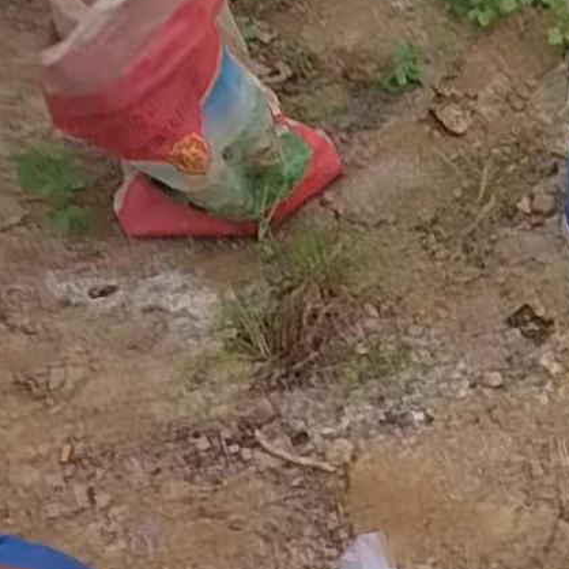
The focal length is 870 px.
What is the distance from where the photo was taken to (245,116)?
44.09 inches

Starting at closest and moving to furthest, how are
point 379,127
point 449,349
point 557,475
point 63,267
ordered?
point 557,475, point 449,349, point 63,267, point 379,127

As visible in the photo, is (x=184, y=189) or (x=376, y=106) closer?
(x=184, y=189)

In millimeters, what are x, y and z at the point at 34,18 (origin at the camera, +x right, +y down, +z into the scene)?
(-381, -407, 1397)

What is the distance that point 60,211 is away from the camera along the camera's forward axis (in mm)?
1203

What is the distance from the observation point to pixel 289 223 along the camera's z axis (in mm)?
1226

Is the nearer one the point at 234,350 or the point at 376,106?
the point at 234,350

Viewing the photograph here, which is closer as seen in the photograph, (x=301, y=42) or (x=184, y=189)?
(x=184, y=189)

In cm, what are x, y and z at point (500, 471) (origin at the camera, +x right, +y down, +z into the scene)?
(25.0, 21.7, 97.9)

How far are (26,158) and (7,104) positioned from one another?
0.120m

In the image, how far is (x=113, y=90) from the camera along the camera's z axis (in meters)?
0.944

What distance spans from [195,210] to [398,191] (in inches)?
11.61

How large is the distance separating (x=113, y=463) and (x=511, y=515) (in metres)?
0.466

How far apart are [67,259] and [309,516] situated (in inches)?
19.49

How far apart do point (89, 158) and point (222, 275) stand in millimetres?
253

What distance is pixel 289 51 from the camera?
4.649ft

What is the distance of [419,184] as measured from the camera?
1267 millimetres

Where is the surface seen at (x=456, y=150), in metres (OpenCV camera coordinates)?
(0.254, -0.198, 1.275)

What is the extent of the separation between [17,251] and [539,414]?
72.7 centimetres

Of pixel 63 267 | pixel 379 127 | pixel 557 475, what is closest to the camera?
pixel 557 475

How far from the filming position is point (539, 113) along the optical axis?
1.331m

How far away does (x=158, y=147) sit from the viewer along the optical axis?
103.3 cm

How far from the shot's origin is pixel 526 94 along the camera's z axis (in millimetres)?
1392
